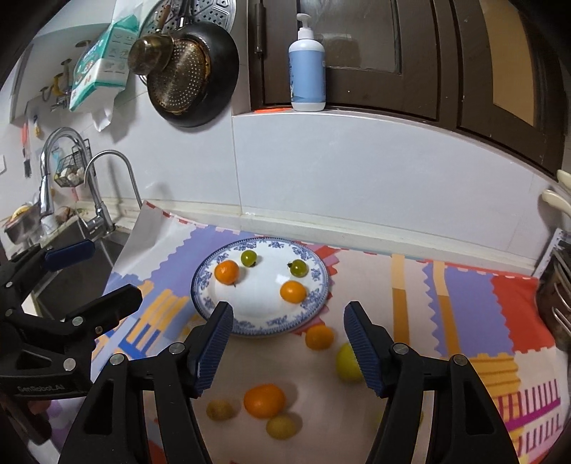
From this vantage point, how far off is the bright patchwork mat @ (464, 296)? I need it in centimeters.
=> 28.8cm
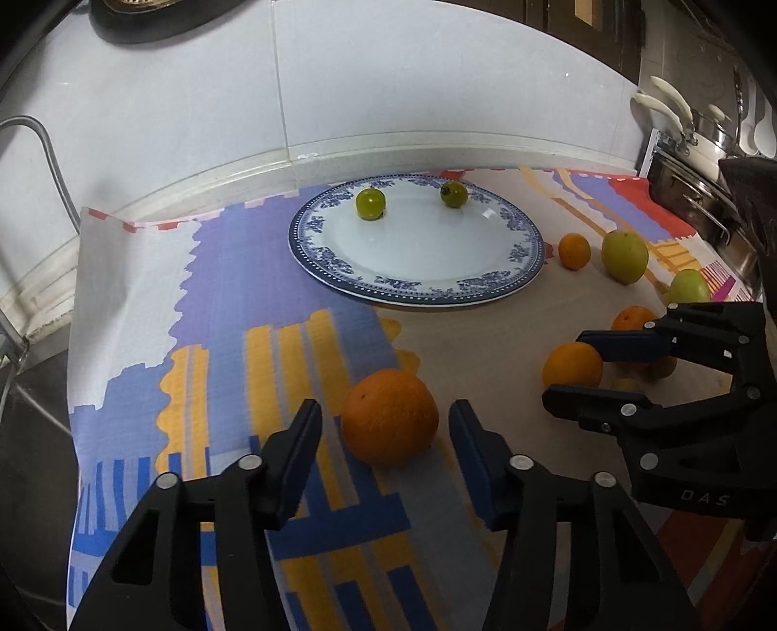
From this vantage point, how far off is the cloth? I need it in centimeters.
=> 20.2cm
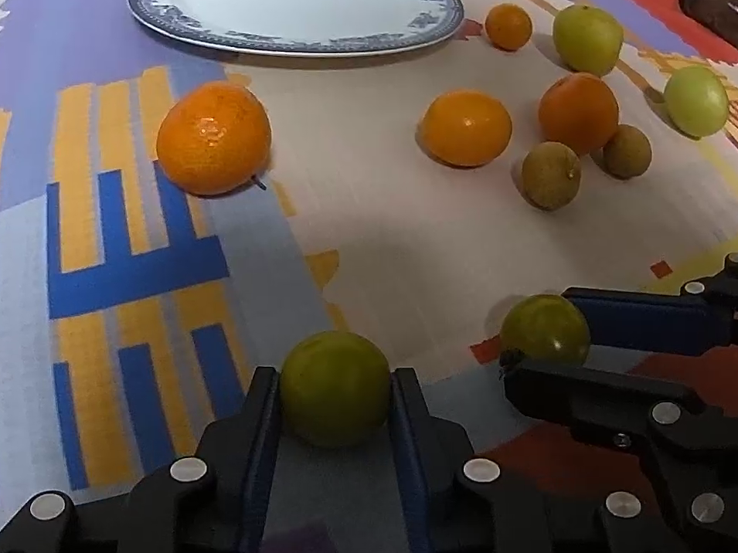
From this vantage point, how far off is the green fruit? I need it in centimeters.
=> 10.4cm
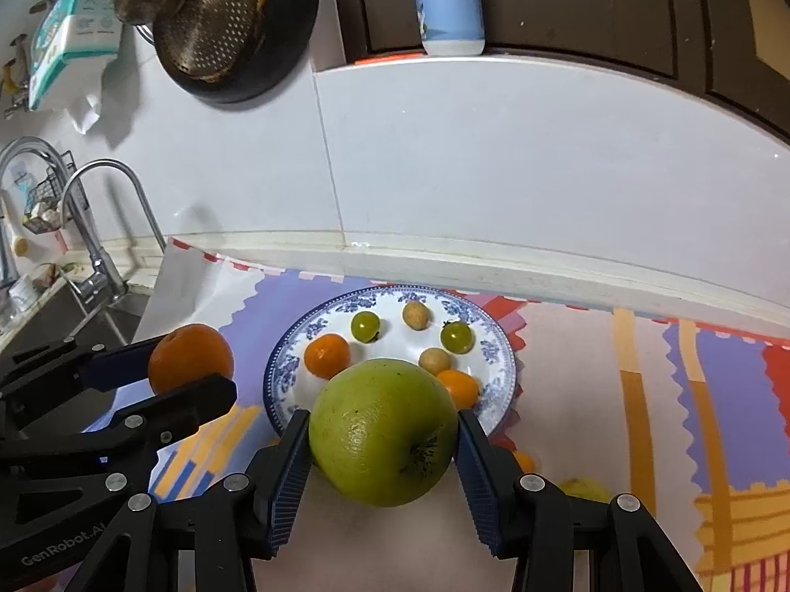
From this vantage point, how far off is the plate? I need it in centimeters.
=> 27.3cm
